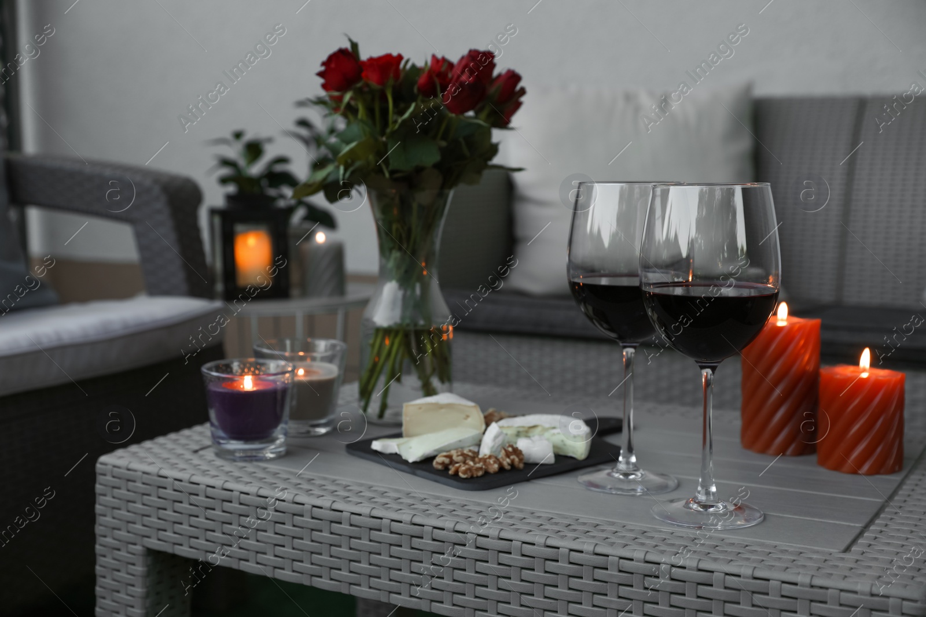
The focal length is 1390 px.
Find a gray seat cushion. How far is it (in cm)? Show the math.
Location: (520, 314)
Opposite edges: (447, 305), (606, 337)
Size in pixels = √((606 − 447)² + (337 − 305)²) = 162 px
Actual size ≈ 25.7 cm
Distance from the camera = focal length × actual size / size in pixels = 1390 × 25.7 / 162 = 220.5 cm
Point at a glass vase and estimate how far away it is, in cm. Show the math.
Location: (405, 305)
Opposite edges: (398, 422), (413, 191)
Size in pixels = √((413 − 398)² + (422 − 191)²) = 231 px
Actual size ≈ 22.7 cm
Distance from the camera = focal length × actual size / size in pixels = 1390 × 22.7 / 231 = 136.6 cm
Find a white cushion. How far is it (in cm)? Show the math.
Location: (595, 151)
Opposite edges: (515, 203), (750, 97)
Size in pixels = √((750 − 515)² + (203 − 97)²) = 258 px
Actual size ≈ 44.2 cm
Distance from the camera = focal length × actual size / size in pixels = 1390 × 44.2 / 258 = 238.1 cm
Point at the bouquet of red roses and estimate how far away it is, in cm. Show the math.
Location: (407, 191)
Opposite edges: (396, 407), (412, 63)
Size in pixels = √((412 − 396)² + (407 − 63)²) = 344 px
Actual size ≈ 33.0 cm
Distance from the camera = focal length × actual size / size in pixels = 1390 × 33.0 / 344 = 133.3 cm
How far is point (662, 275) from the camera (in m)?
1.058
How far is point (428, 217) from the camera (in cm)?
134.5
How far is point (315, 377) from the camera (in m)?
1.315
